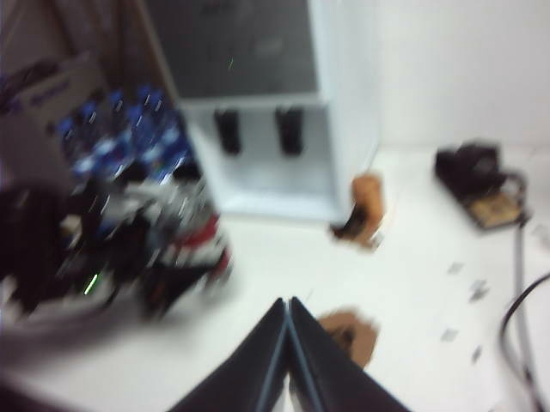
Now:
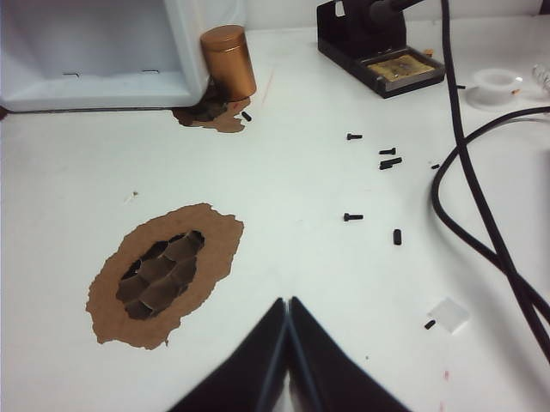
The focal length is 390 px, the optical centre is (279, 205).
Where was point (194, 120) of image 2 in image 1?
[341, 236]
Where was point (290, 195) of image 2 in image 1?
[409, 308]
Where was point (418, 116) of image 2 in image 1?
[508, 253]
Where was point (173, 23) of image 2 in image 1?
[337, 179]
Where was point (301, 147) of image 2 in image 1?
[418, 269]
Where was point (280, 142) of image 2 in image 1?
[403, 263]
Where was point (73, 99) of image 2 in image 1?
[264, 212]
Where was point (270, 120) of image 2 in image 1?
[396, 242]
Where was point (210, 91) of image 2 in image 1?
[354, 213]
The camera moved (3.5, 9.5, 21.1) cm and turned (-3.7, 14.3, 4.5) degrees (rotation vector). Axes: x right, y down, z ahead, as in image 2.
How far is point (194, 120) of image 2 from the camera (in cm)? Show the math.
In image 1: (341, 236)
Lens distortion: small
With the camera's turn undone = (341, 236) rotated by (3.7, -14.3, -4.5) degrees = (244, 209)
Disparity in y = 209 - 120 = 89 px
Pixels from centre = 209 - 205 = 4 px
Depth = (focal length × move down - pixels from centre × move ahead) / disparity = (390 × 9.5 - 4 × 21.1) / 89 = (3705 - 84.4) / 89 = 3620.6 / 89 = 40.7 cm
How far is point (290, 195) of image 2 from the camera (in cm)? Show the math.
In image 1: (409, 308)
Lens distortion: small
With the camera's turn undone = (409, 308) rotated by (3.7, -14.3, -4.5) degrees = (312, 271)
Disparity in y = 271 - 195 = 76 px
Pixels from centre = 271 - 205 = 66 px
Depth = (focal length × move down - pixels from centre × move ahead) / disparity = (390 × 9.5 - 66 × 21.1) / 76 = (3705 - 1392.6) / 76 = 2312.4 / 76 = 30.4 cm
